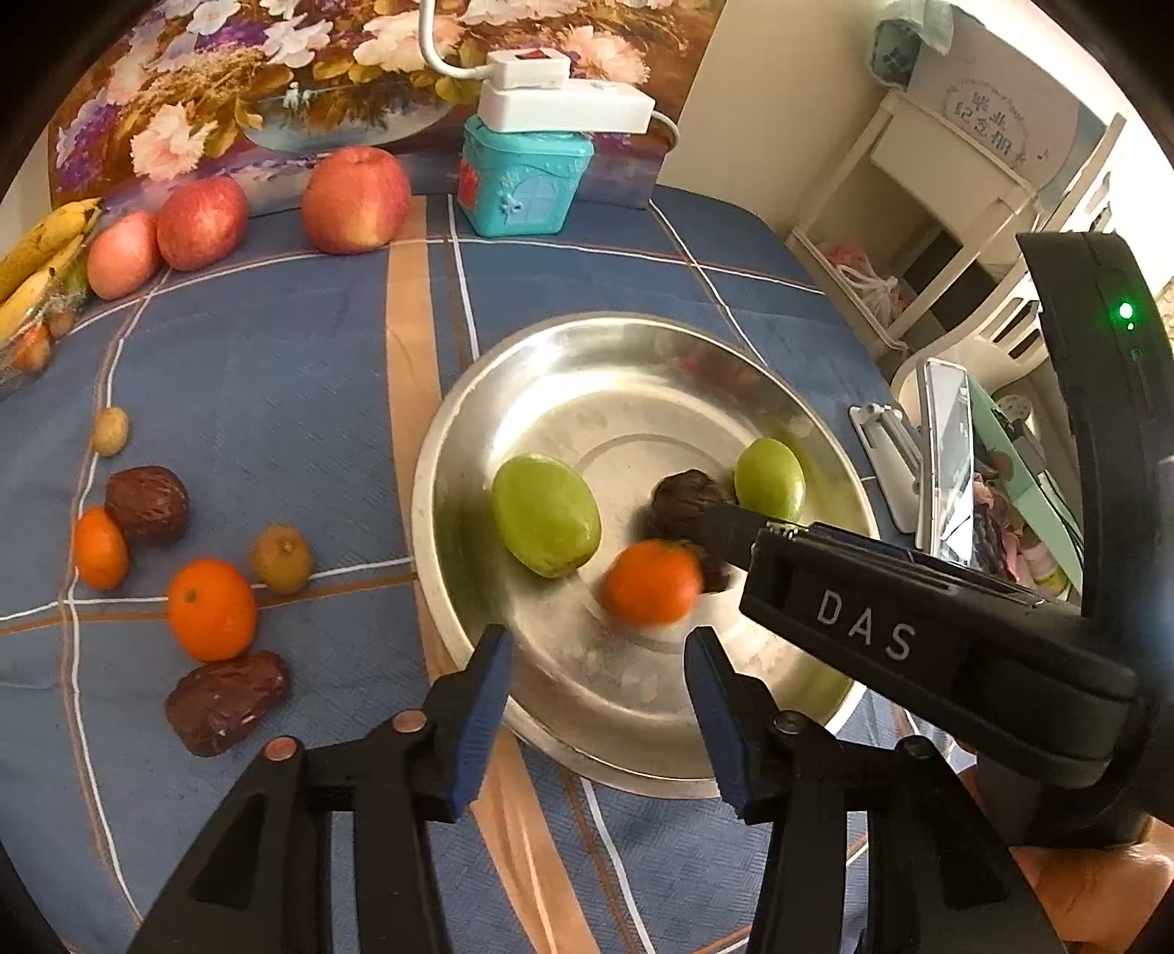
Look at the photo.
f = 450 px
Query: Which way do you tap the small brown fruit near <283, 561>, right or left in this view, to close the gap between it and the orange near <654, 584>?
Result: right
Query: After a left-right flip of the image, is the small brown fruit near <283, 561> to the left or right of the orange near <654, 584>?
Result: right
